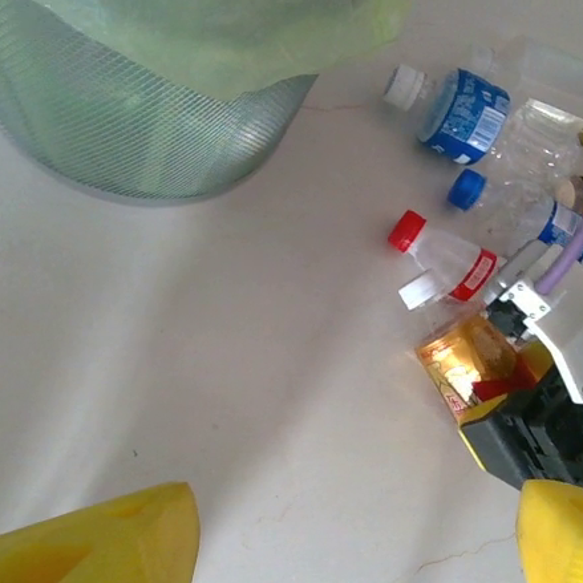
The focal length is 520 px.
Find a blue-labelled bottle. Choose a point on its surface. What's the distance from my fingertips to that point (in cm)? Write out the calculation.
Where the fingertips would meet: pixel (357, 508), depth ≈ 9.4 cm
Blue-labelled bottle: pixel (458, 112), depth ≈ 38.8 cm
Ahead = object depth − fingertip depth = 38.8 − 9.4 = 29.4 cm
Right of the fingertips ≈ 8.1 cm
Down from the fingertips ≈ -18.5 cm
Straight-line distance = √(ahead² + right² + down²) = √(29.4² + 8.1² + (-18.5)²) = 35.7 cm
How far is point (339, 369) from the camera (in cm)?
37.7
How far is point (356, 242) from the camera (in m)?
0.402
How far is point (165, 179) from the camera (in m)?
0.307
